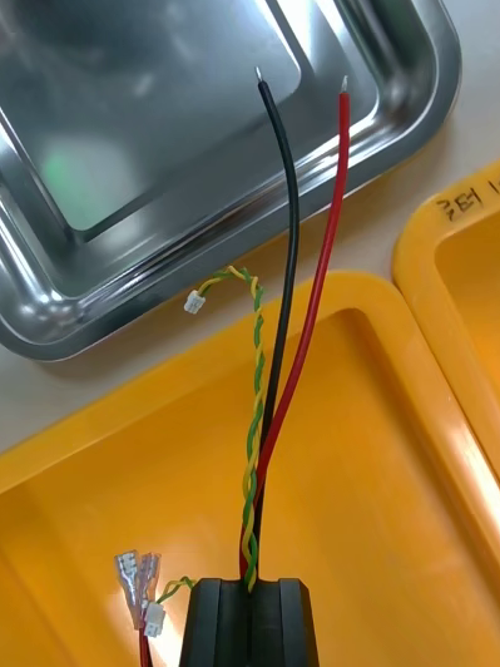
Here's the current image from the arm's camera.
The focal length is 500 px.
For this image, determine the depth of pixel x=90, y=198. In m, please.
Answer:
Around 0.267 meters.
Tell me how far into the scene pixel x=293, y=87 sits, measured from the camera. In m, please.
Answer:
Around 0.243 meters.
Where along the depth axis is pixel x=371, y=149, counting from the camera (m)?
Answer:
Around 0.219 meters.
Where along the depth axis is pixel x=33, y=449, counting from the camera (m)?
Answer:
Around 0.221 meters.
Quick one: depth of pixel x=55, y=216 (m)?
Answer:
Around 0.272 meters.
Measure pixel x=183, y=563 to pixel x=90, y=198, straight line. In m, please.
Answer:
Around 0.217 meters.
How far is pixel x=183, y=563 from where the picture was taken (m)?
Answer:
Around 0.292 meters.
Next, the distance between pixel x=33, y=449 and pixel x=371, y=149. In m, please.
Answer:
Around 0.201 meters.
